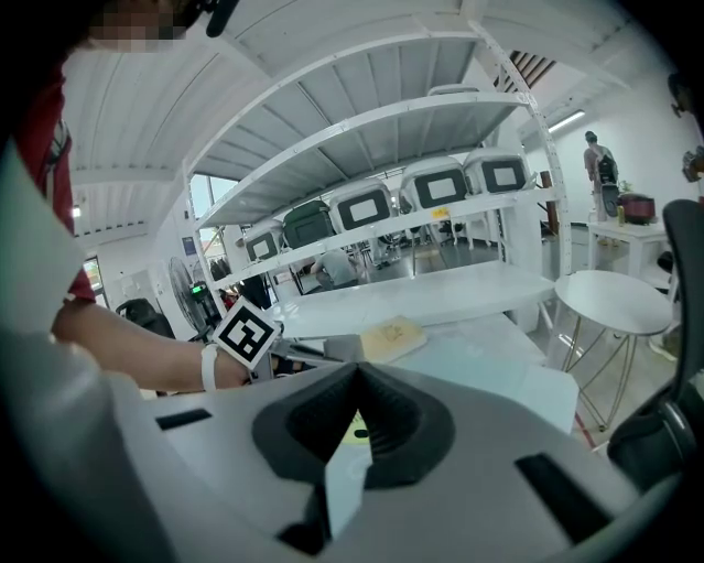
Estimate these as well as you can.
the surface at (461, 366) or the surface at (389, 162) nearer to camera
surface at (461, 366)
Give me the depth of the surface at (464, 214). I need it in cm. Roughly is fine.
49
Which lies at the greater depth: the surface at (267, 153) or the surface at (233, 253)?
surface at (233, 253)
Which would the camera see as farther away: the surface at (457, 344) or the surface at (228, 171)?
surface at (228, 171)
